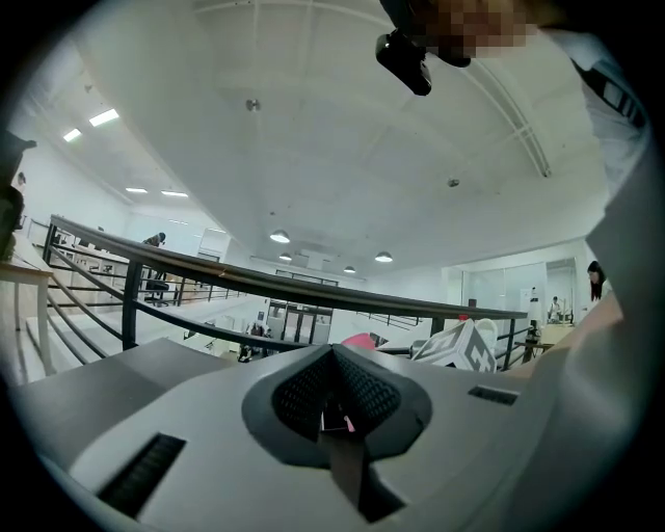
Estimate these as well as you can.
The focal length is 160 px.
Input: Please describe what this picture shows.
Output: A fisheye view shows a gray gripper in the foreground, with a dark railing behind it and a bright, white-walled indoor space with people in the background.
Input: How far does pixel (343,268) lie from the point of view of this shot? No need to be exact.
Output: 6.9 m
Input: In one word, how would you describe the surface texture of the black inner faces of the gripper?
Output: Textured
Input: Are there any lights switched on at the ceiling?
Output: Yes, several ceiling lights are switched on.
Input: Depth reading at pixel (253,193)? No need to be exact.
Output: 4.1 m
